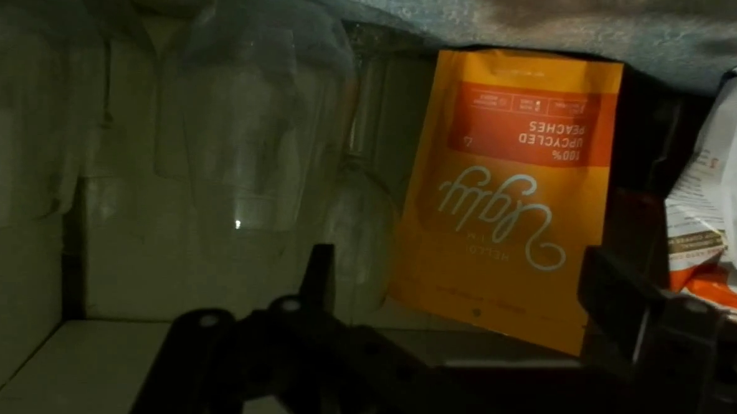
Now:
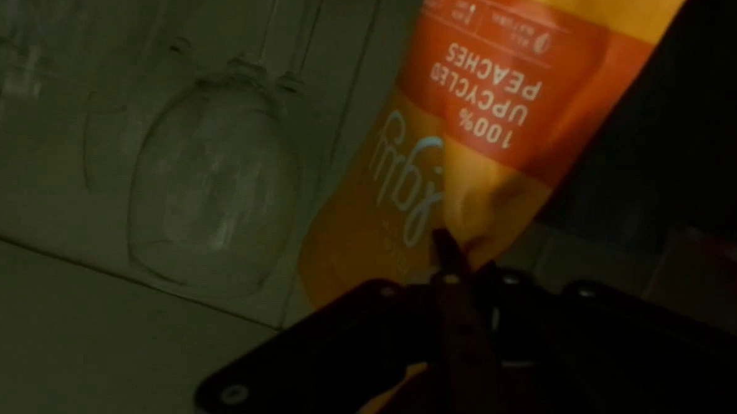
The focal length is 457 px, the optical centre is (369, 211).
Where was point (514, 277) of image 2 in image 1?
on the gripper
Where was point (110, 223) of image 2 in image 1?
[204, 284]
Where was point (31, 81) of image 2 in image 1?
[121, 188]
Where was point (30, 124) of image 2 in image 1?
[123, 223]
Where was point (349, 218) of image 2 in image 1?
[436, 242]
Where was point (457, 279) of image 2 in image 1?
on the gripper
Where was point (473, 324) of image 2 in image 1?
on the gripper
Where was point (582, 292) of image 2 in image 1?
on the gripper
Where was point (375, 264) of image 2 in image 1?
[465, 267]
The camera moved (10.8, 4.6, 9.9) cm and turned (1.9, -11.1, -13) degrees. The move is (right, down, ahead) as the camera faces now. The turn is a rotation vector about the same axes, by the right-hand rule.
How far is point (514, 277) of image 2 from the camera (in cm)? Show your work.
In image 1: it moves with the camera, so can't triangulate
Depth by eye: about 12.9 cm
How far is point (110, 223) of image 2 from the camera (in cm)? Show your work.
In image 1: (204, 284)
Lens distortion: small
Without the rotation = (204, 284) rotated by (-1.9, 11.1, 13) degrees = (284, 268)
Parallax in x = 284 - 110 = 174 px
Pixels from centre = 284 - 369 = -85 px
Depth = (focal length * move right - pixels from centre * move ahead) / parallax = (457 * 10.8 - (-85) * 9.9) / 174 = (4935.6 - (-841.5)) / 174 = 5777.1 / 174 = 33.2 cm
